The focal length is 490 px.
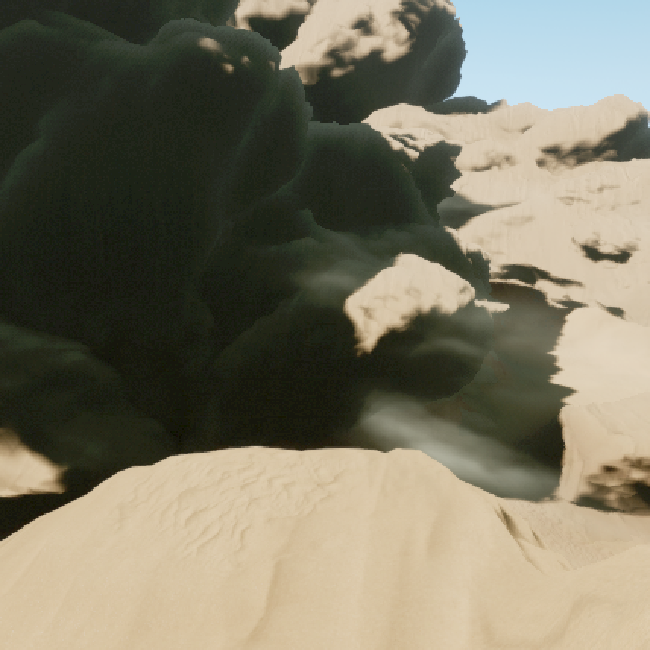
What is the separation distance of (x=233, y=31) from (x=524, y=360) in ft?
130

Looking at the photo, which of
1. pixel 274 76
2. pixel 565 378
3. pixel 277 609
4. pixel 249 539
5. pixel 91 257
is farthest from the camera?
pixel 565 378

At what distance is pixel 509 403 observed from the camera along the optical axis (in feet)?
127

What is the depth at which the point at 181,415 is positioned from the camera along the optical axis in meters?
29.9

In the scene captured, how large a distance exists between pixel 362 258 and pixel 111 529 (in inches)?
1153

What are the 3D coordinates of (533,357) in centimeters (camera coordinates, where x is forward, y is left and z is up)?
(5013, -2148, -326)

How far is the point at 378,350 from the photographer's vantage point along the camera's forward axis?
27230 millimetres

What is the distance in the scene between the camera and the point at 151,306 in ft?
101

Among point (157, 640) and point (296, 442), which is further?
point (296, 442)

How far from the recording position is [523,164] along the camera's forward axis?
75435mm

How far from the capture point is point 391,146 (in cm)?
4811

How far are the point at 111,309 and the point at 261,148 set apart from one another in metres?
16.2

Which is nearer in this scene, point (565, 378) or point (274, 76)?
point (274, 76)

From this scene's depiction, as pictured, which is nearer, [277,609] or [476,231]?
[277,609]

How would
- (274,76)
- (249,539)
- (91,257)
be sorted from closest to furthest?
(249,539) → (91,257) → (274,76)

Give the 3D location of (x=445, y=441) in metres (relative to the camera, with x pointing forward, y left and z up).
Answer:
(31.25, -7.69, -7.33)

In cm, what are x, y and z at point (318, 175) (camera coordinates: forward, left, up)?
(4180, 59, 1308)

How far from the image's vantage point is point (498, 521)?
6147 mm

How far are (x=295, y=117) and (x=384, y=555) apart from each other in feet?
117

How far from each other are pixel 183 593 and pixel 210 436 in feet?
74.0

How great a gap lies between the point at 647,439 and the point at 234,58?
32688mm

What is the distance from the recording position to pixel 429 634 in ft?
14.9

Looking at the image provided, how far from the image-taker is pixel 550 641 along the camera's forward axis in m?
3.27
